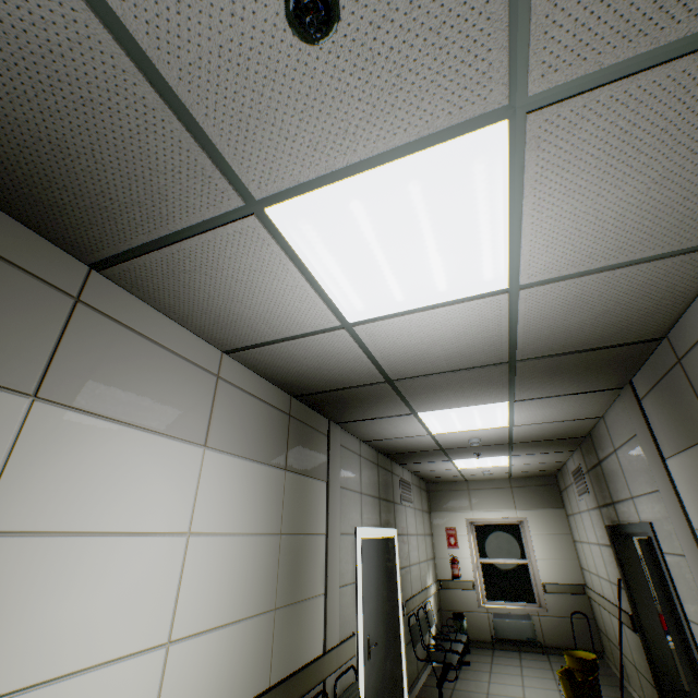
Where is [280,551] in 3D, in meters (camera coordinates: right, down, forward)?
(-0.55, 1.63, 2.81)

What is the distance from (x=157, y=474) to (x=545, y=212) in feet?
7.60

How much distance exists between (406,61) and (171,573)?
2490mm

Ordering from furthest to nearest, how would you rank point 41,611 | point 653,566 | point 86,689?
point 653,566
point 86,689
point 41,611

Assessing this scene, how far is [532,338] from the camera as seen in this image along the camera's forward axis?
243 cm

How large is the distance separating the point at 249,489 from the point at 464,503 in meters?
7.54

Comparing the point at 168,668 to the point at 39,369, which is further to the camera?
the point at 168,668

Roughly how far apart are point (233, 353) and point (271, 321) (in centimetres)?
57

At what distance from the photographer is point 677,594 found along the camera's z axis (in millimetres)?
3035

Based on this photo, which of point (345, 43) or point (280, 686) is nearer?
point (345, 43)

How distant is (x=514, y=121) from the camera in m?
1.17

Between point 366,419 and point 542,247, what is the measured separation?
2877mm

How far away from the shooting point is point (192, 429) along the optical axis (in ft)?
7.22

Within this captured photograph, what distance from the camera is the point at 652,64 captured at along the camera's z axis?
1027mm

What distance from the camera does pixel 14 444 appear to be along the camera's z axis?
137 centimetres

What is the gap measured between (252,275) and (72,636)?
5.66 feet

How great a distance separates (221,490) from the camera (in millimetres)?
2340

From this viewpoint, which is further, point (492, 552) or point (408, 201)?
point (492, 552)

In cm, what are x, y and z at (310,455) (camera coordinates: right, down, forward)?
(-39, 108, 356)

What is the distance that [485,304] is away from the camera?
81.5 inches

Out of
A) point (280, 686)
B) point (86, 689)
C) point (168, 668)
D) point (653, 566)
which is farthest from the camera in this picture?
point (280, 686)

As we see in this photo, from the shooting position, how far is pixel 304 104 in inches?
43.4

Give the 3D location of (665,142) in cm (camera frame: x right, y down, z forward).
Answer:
(111, -72, 122)
